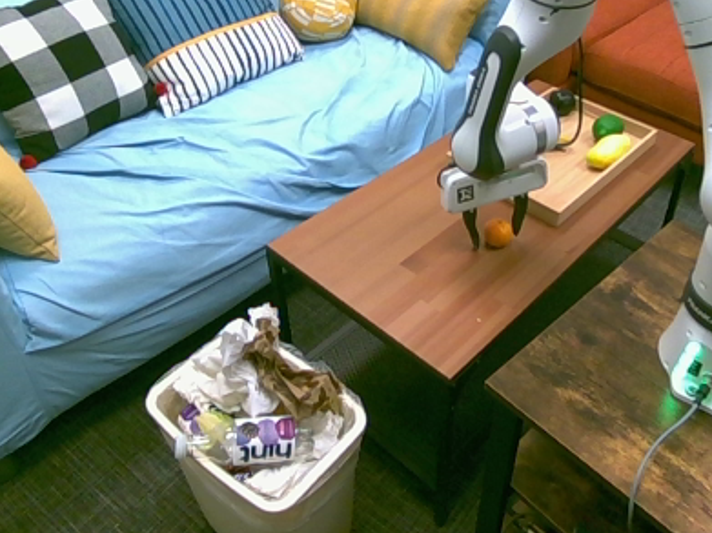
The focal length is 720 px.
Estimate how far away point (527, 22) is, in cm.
97.5
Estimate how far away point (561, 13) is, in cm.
95.5
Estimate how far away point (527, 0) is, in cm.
97.2
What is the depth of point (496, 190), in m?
1.279
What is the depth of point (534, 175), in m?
1.294
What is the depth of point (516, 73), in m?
0.992
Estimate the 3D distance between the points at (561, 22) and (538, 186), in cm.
41.5
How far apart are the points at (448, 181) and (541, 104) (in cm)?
21.7
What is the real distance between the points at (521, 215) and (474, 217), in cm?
9.7
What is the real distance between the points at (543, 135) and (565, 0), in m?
0.242
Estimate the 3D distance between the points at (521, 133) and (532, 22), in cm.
18.8
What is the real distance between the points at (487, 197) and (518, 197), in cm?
6.8
